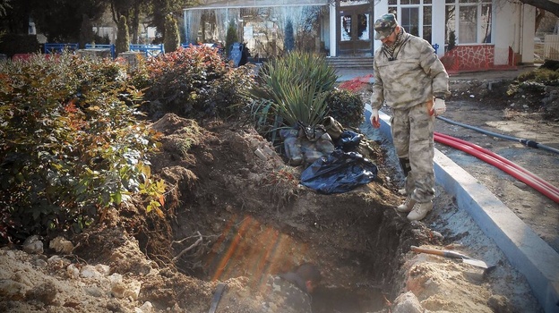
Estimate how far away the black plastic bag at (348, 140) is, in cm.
706.6
